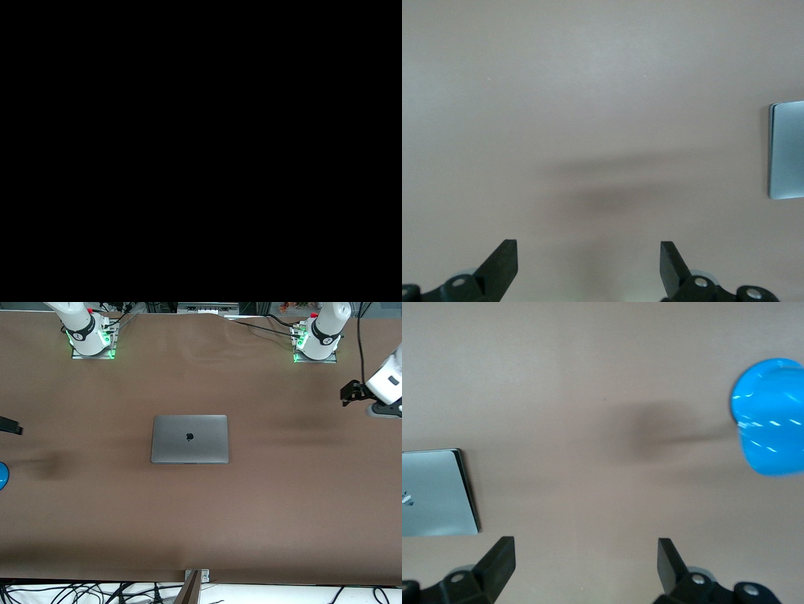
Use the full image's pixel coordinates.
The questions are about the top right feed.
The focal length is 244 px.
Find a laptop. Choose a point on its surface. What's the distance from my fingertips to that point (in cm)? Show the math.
Where the fingertips would meet: pixel (589, 245), depth ≈ 16.4 cm
Laptop: pixel (787, 149), depth ≈ 51.1 cm
Ahead = object depth − fingertip depth = 51.1 − 16.4 = 34.7 cm
Right of the fingertips ≈ 39.8 cm
Down from the fingertips ≈ -7.0 cm
Distance = √(ahead² + right² + down²) = √(34.7² + 39.8² + (-7.0)²) = 53.3 cm
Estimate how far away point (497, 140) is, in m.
0.538
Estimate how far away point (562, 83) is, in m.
0.508
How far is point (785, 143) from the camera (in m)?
0.509
